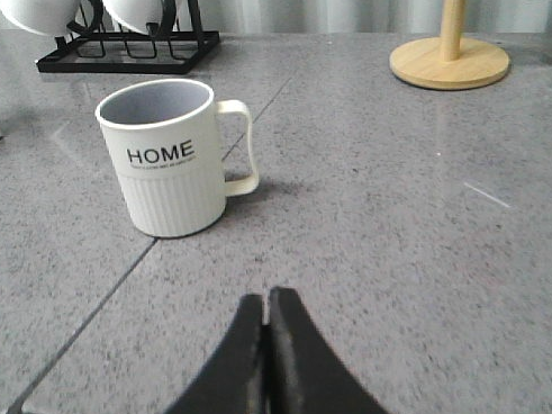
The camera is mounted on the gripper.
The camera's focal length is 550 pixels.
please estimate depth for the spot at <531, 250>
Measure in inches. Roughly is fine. 14
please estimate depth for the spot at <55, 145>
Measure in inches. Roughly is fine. 22
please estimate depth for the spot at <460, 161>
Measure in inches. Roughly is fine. 18
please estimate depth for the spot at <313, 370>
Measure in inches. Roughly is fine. 3
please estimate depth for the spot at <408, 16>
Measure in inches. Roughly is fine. 29
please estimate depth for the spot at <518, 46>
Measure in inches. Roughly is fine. 26
